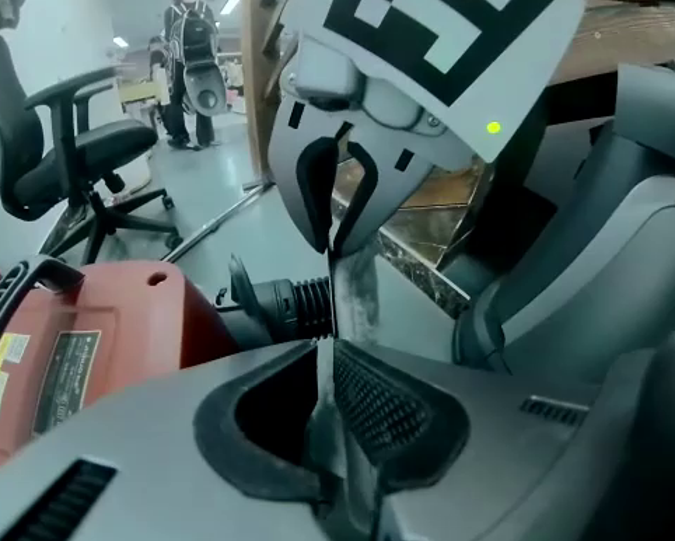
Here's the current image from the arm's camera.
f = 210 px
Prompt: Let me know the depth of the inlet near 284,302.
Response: Close to 15.0 cm.

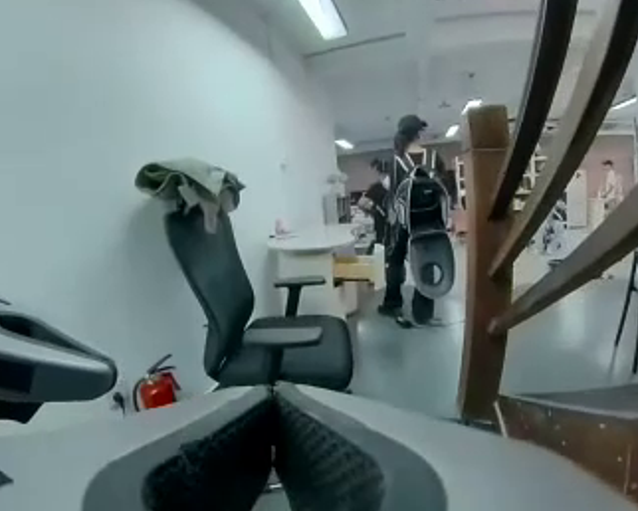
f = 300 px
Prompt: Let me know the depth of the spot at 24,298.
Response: Close to 62.7 cm.

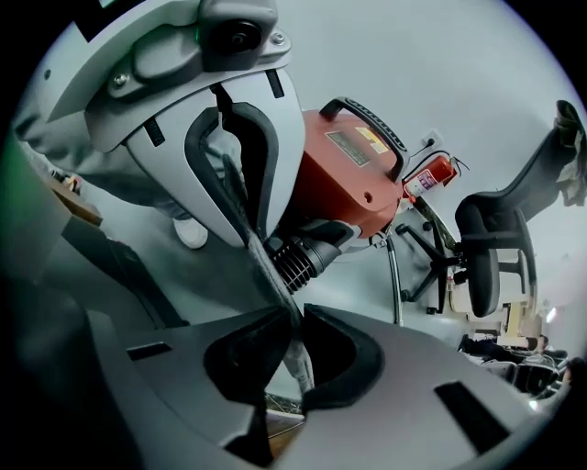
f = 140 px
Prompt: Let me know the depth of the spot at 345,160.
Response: Close to 13.8 cm.

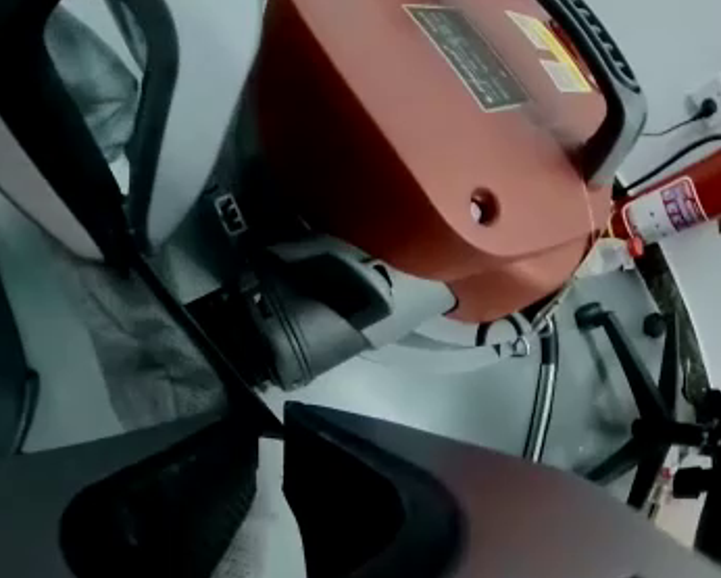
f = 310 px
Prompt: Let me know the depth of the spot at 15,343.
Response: Close to 32.7 cm.

